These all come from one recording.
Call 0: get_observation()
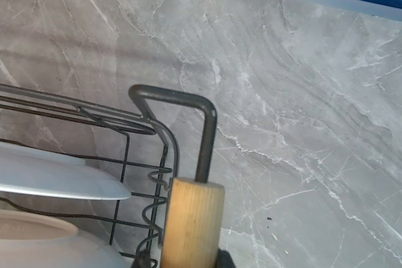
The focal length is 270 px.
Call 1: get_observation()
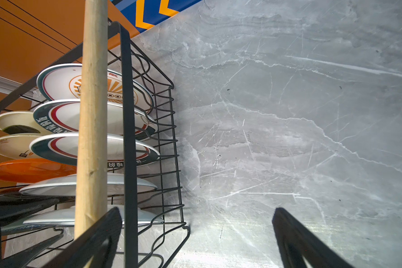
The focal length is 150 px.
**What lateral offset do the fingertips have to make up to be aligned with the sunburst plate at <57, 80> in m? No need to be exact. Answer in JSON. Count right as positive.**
{"right_m": -0.22}

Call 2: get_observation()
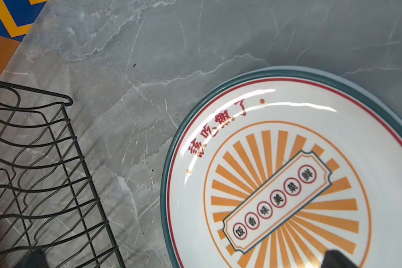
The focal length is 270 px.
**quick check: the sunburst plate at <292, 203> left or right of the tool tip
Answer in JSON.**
{"result": "right"}

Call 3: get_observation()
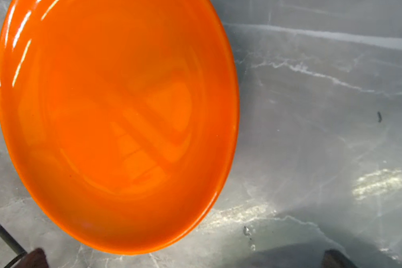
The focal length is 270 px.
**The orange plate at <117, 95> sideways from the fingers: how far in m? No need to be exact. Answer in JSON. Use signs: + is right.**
{"right_m": -0.04}

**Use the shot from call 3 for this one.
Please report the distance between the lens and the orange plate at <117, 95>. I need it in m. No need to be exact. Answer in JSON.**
{"result_m": 0.15}

